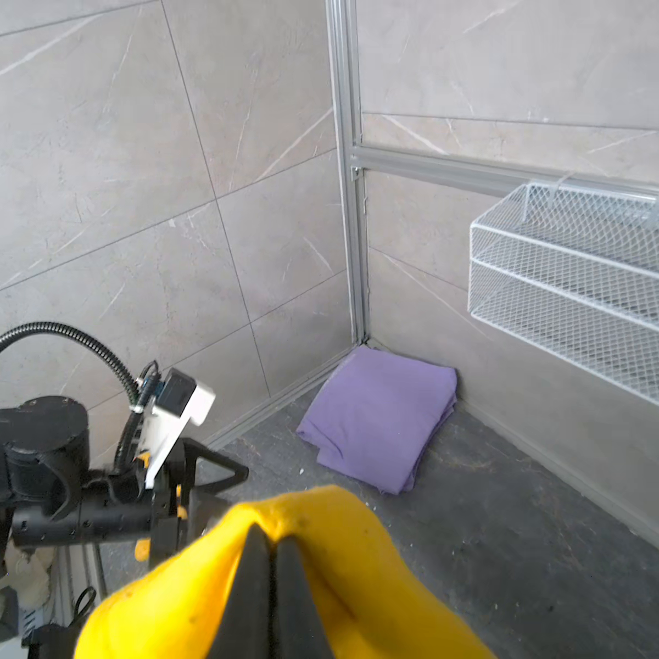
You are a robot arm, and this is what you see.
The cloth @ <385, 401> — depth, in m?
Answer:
about 0.726 metres
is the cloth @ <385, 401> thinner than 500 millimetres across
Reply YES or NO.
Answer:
YES
